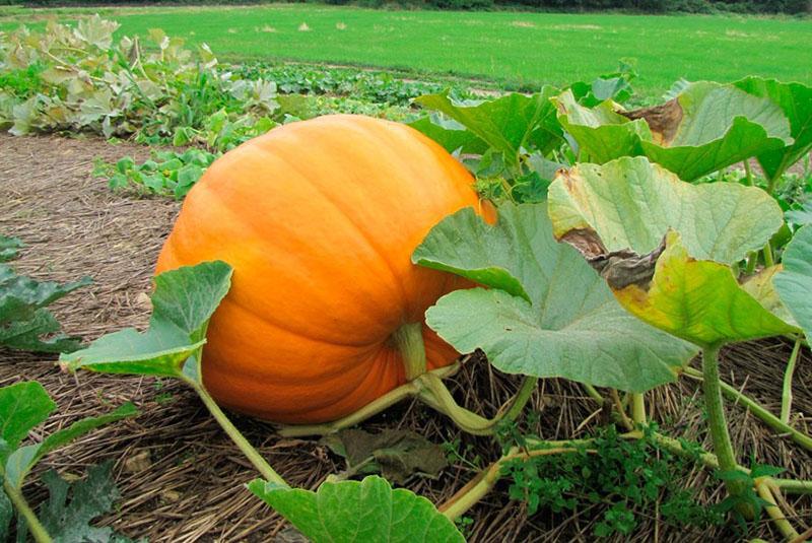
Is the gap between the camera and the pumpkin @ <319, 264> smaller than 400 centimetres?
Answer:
Yes.
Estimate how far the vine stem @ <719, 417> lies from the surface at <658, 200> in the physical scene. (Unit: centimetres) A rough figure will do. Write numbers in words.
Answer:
Twenty-nine centimetres.
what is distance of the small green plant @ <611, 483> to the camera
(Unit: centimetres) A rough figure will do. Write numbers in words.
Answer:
One hundred fifty-three centimetres.
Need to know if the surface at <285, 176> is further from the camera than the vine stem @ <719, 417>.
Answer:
Yes.
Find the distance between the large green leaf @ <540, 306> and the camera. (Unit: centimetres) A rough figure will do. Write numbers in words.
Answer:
One hundred fifty-four centimetres.
